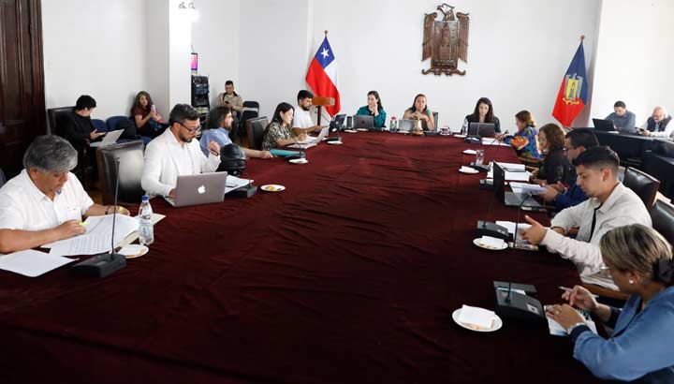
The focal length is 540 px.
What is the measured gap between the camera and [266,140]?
498 cm

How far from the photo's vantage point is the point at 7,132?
5.04 m

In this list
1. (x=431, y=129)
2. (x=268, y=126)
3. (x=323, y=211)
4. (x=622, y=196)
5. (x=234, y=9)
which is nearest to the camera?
(x=622, y=196)

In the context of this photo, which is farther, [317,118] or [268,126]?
[317,118]

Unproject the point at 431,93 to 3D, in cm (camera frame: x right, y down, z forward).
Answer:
(157, -165, 900)

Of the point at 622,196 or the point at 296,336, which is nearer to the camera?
the point at 296,336

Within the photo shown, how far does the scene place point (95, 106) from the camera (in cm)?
573

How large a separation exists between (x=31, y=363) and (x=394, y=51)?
834cm

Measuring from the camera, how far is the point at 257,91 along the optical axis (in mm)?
9328

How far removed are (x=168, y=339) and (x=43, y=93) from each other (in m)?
4.91

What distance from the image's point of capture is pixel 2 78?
4.89 meters

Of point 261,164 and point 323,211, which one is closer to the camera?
point 323,211

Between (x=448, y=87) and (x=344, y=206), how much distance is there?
659 cm

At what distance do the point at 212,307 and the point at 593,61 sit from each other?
26.9ft

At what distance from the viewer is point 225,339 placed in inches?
55.1

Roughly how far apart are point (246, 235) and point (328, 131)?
3.61 m

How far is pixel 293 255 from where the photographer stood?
205cm

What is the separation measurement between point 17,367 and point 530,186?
3.01 m

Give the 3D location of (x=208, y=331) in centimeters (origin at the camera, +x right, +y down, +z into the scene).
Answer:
(-34, 37, 144)

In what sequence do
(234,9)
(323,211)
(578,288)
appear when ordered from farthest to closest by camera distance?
(234,9)
(323,211)
(578,288)

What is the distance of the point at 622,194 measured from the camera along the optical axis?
2.29 m

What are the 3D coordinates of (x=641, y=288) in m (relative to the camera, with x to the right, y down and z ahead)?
(0.81, 0.26, 1.44)

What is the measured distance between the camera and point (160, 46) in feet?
22.2
